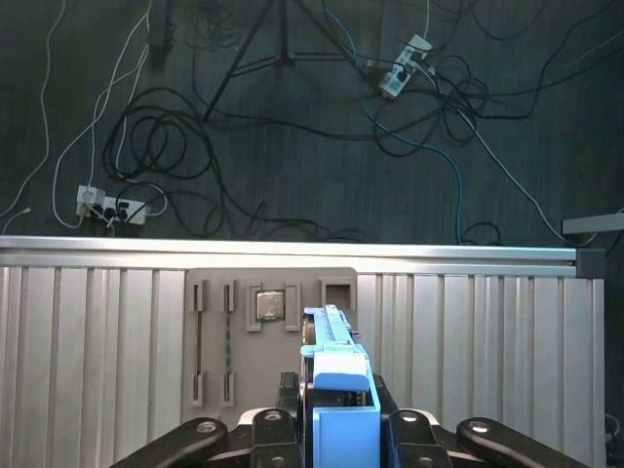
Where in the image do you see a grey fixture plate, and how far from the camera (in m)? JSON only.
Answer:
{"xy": [262, 361], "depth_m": 0.467}

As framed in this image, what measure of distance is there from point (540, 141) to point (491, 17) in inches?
18.55

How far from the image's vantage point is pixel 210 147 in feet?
4.274

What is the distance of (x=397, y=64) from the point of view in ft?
4.298

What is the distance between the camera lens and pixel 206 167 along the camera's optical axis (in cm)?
130.1

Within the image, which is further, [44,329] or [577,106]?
[577,106]

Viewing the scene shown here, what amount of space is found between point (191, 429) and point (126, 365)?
1.406 ft

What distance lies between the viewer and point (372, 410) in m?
0.115

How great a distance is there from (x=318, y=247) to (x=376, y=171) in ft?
2.944

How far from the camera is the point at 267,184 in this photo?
130.4 cm

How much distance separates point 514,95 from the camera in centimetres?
134.1

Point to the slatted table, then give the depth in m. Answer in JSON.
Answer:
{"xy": [98, 331], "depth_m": 0.468}

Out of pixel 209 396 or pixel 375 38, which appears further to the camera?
pixel 375 38

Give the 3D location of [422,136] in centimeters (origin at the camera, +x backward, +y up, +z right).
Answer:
(-132.7, 35.3, 38.2)

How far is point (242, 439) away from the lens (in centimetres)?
10.4

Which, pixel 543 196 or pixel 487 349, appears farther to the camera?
pixel 543 196

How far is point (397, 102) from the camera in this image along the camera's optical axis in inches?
52.22

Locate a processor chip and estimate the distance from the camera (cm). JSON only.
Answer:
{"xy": [268, 306], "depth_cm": 46.2}

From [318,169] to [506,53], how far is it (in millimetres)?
783

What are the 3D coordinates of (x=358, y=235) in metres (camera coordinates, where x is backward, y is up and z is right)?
(-1.308, 0.013, 0.157)
